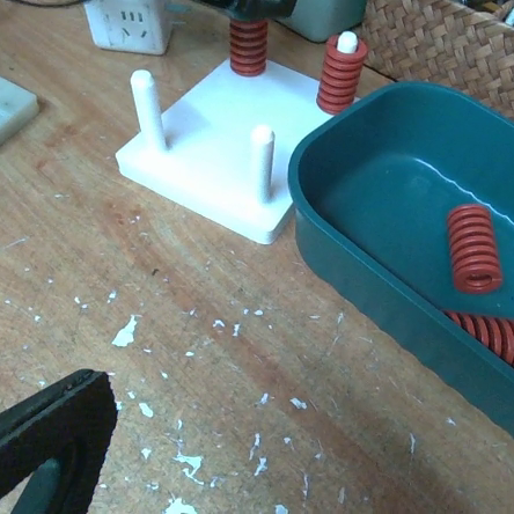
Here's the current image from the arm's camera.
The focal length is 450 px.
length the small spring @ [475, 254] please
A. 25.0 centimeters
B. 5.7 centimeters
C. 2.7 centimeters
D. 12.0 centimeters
B. 5.7 centimeters
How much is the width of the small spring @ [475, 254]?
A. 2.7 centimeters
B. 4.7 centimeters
A. 2.7 centimeters
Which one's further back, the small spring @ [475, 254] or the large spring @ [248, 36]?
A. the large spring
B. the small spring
A. the large spring
